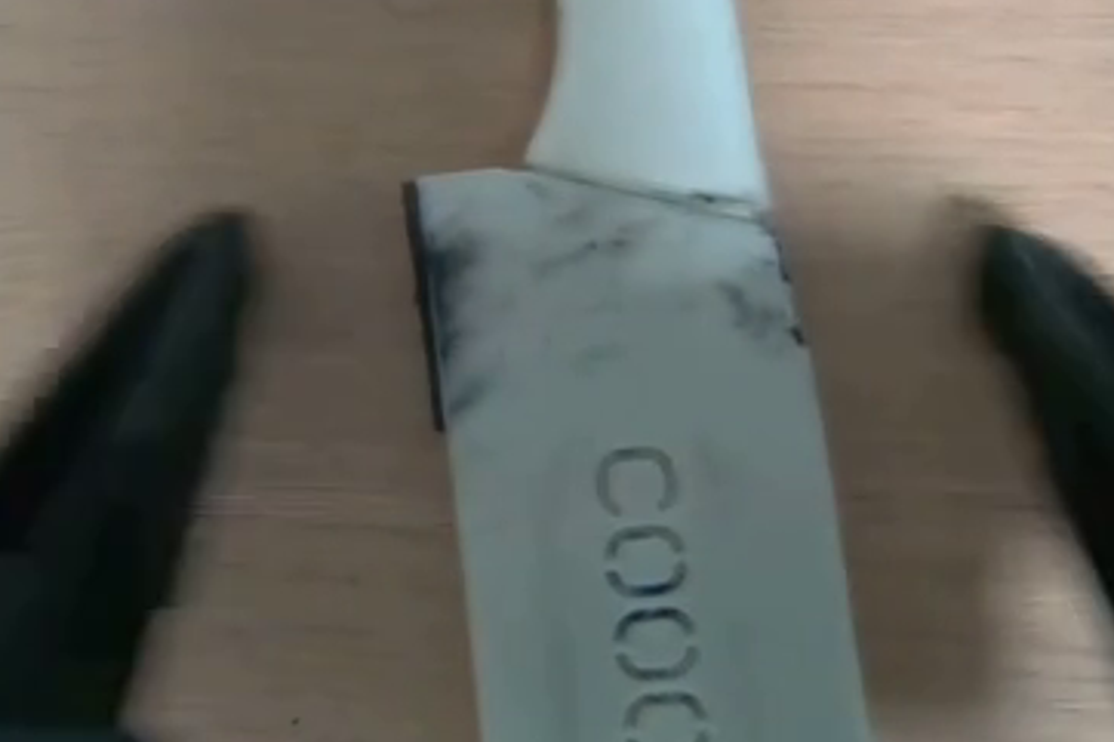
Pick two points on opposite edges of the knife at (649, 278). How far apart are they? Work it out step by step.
True size ≈ 4.7 cm
Opposite edges: (422, 311), (782, 259)
Size in pixels = √((782 - 422)² + (311 - 259)²) = 364 px
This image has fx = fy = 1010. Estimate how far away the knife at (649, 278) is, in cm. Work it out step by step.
Distance from the camera = focal length · true size / size in pixels = 1010 · 4.7 / 364 = 13.0 cm
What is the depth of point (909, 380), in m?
0.142
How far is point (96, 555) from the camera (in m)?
0.081
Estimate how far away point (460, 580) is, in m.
0.134
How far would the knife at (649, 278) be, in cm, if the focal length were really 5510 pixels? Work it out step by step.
Distance from the camera = focal length · true size / size in pixels = 5510 · 4.7 / 364 = 71.1 cm
